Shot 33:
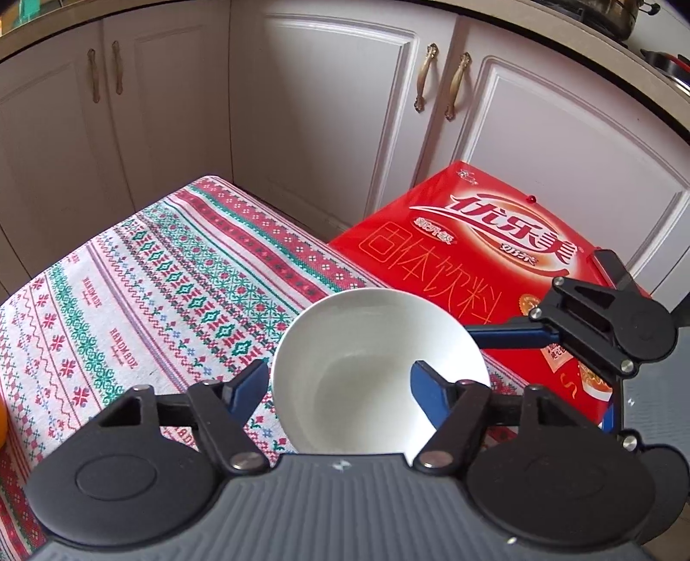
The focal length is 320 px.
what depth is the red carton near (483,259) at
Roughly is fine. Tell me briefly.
Roughly 31 centimeters from the viewpoint.
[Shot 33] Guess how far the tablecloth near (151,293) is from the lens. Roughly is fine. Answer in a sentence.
That's 22 centimeters.
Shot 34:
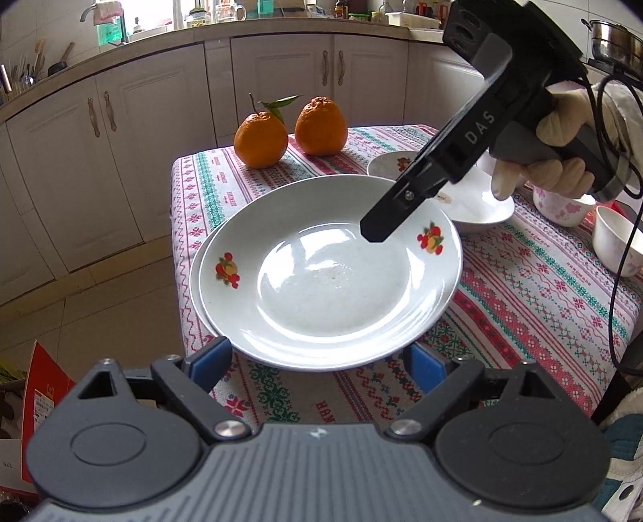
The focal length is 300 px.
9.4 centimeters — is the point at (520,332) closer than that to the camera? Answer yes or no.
No.
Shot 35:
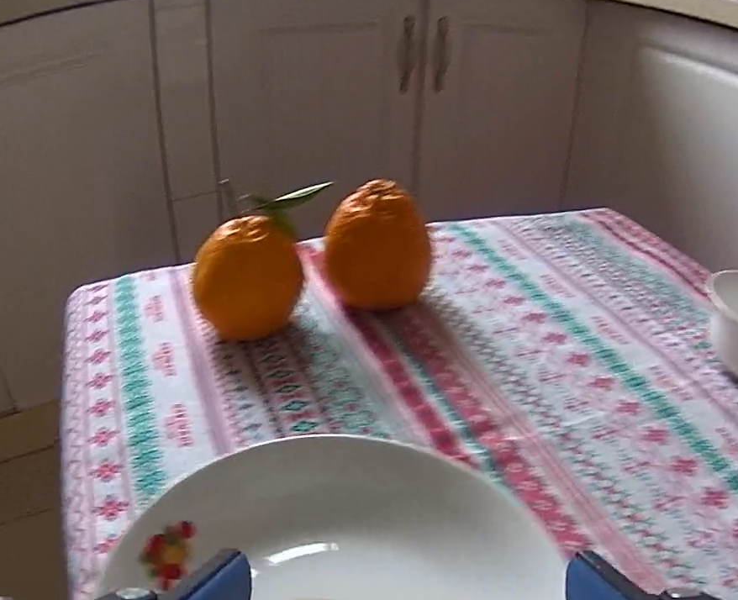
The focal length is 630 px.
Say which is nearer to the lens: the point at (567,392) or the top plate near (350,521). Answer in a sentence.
The closer one is the top plate near (350,521).
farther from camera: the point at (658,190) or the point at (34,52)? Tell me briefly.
The point at (658,190), I'd say.
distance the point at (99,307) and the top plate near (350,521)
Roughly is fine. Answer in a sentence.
That's roughly 30 centimeters.
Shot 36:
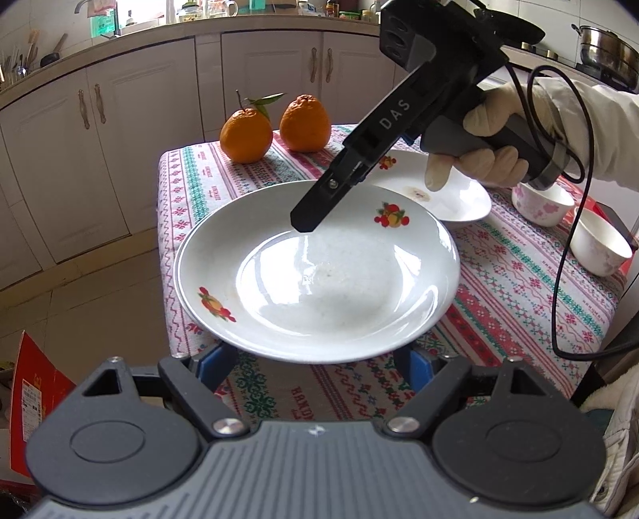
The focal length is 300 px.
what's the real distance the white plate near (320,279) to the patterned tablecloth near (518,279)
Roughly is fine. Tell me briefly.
Best guess: 21 centimeters.
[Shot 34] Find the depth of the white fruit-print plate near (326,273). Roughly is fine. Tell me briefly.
Depth: 21 centimeters.
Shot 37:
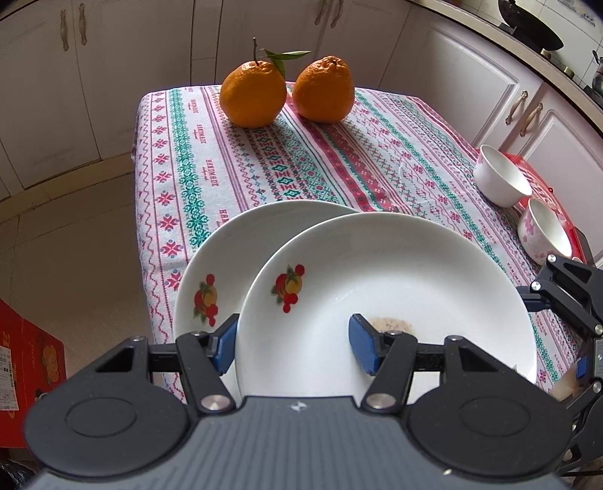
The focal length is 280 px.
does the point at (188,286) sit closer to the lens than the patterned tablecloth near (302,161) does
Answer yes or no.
Yes.
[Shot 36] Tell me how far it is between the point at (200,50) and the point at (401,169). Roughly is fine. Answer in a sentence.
It comes to 82 centimeters.
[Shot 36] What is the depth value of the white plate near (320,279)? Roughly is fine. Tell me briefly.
Close to 20 centimeters.
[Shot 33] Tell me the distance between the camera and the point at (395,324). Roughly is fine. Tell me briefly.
About 19 centimeters.
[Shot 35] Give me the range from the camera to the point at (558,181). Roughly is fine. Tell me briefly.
Close to 134 centimeters.
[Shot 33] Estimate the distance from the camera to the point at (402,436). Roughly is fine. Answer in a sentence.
Its depth is about 16 centimeters.
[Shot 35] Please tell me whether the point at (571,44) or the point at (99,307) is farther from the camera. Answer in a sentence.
The point at (571,44), it's more distant.
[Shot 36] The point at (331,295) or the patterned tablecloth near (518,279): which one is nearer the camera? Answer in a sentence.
The point at (331,295) is nearer the lens.
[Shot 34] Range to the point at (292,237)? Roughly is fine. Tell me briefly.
24 centimeters from the camera.
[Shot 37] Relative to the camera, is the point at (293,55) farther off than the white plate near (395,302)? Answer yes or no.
Yes.
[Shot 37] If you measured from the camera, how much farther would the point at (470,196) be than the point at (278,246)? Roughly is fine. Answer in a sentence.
It's 15 centimeters farther away.
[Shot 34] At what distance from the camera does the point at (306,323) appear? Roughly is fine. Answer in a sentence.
I'd say 18 centimeters.
